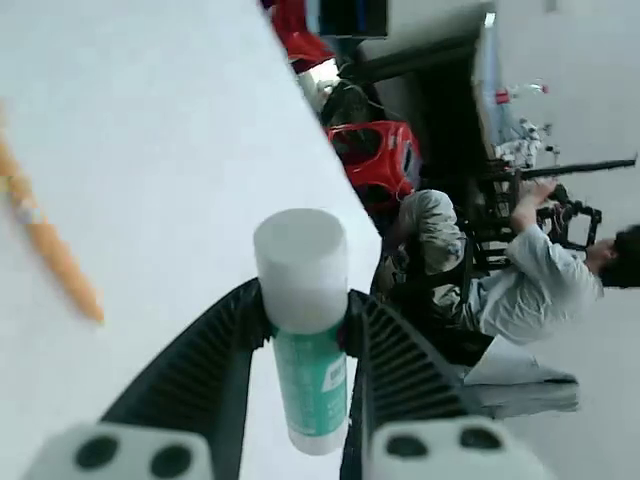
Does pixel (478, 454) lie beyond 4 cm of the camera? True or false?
true
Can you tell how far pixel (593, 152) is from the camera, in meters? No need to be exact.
2.32 m
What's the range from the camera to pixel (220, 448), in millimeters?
84 mm
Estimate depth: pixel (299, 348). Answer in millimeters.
129 mm
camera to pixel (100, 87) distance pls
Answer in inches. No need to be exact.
12 in
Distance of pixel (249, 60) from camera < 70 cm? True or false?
true
